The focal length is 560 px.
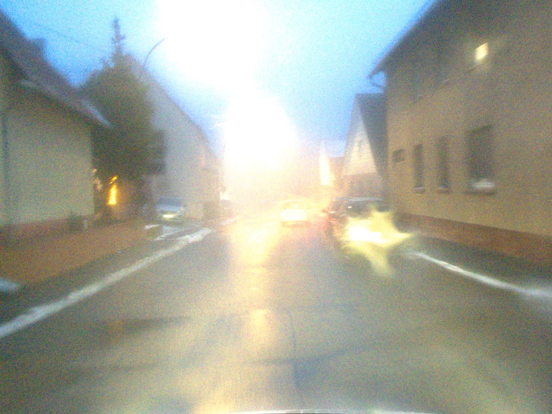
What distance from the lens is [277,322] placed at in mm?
7228

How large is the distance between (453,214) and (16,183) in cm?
1136

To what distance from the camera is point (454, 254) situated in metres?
13.3

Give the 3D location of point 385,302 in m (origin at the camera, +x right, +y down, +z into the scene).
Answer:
(1.64, 1.35, 8.25)

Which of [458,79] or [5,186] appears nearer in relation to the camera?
[5,186]

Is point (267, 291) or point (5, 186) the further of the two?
point (5, 186)

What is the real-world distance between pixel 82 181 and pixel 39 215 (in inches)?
173

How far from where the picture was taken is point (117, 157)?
1981 cm

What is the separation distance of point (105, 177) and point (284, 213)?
13.0m

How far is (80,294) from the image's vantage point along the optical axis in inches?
393

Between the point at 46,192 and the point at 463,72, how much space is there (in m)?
11.0

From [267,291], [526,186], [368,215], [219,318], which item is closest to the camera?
[219,318]

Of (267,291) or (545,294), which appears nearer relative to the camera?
(545,294)

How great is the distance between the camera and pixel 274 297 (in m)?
8.89

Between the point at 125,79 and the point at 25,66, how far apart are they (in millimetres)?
9877

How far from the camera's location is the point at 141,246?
1975 centimetres

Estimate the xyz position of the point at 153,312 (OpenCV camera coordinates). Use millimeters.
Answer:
(-1783, 1468, 8205)

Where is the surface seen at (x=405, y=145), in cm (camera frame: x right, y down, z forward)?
(497, -224, 2116)

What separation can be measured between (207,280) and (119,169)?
9.89 meters

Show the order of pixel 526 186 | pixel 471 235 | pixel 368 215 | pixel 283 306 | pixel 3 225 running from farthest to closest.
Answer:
pixel 368 215, pixel 471 235, pixel 526 186, pixel 3 225, pixel 283 306

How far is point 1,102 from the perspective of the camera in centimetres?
1051

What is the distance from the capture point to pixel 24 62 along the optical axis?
10313 mm

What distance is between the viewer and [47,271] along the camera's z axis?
466 inches
